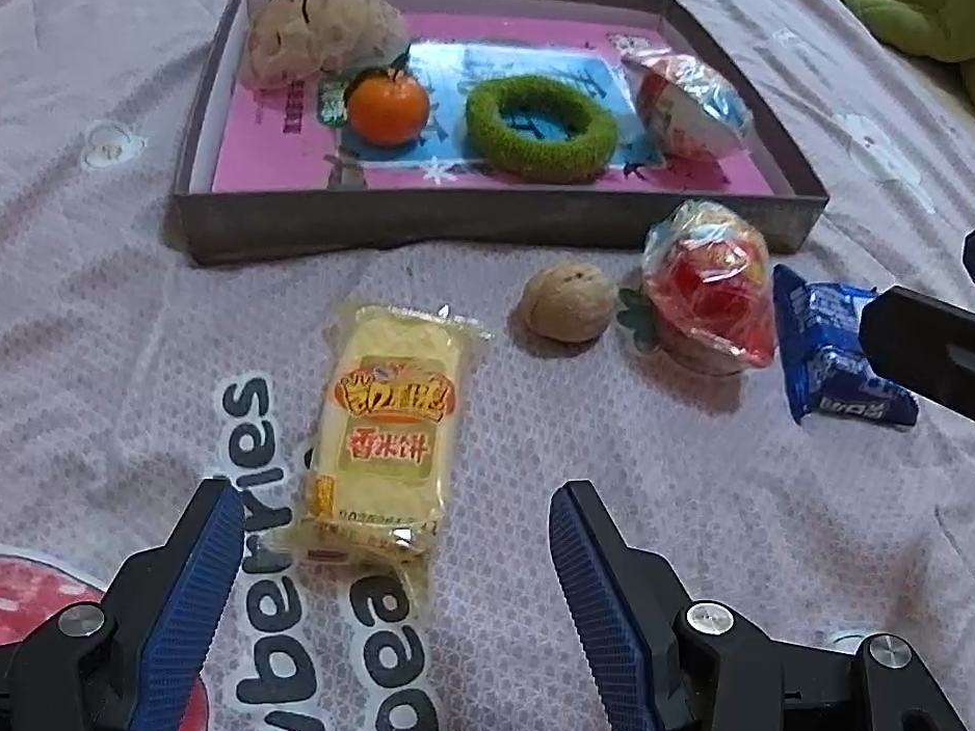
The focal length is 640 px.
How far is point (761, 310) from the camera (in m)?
0.199
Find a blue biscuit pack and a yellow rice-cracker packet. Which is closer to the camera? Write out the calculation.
Blue biscuit pack: at (831, 376), depth ≈ 20.6 cm
Yellow rice-cracker packet: at (380, 484), depth ≈ 17.1 cm
Depths: 17.1 < 20.6
Closer: yellow rice-cracker packet
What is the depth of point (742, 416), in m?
0.209
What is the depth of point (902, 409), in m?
0.206
